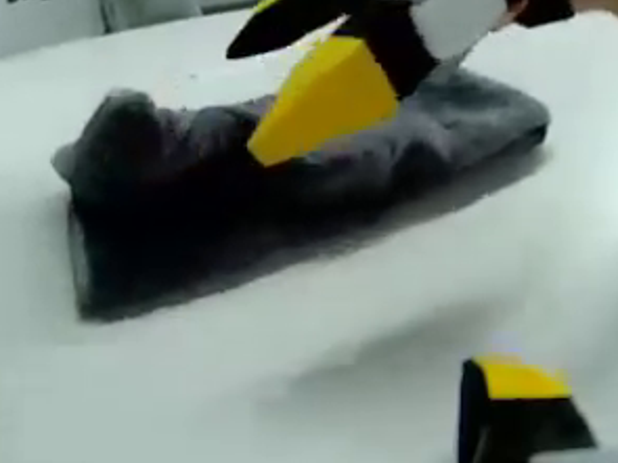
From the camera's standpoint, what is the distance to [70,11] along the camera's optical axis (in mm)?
2028

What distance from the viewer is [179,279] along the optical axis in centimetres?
21.0

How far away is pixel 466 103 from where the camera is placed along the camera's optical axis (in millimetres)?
316

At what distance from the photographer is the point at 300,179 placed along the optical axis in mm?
219

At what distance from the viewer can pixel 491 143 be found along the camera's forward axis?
27.7 centimetres

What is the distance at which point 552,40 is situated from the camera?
69.8cm

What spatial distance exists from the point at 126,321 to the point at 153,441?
6.8cm

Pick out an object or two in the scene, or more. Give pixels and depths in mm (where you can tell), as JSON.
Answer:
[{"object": "white counter", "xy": [212, 394], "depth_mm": 165}, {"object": "quilted grey towel", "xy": [275, 174]}]

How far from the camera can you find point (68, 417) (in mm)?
148

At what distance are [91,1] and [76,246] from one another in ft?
8.376

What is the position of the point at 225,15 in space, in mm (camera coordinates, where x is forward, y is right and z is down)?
(977, -199, -532)

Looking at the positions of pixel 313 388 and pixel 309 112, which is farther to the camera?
pixel 313 388

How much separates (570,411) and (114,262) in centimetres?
19.6

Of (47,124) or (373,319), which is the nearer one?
(373,319)

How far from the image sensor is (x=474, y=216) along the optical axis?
260 mm

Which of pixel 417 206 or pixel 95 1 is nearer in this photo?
pixel 417 206

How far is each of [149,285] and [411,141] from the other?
0.164 meters

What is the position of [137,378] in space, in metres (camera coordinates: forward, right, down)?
(0.169, -0.070, 0.064)
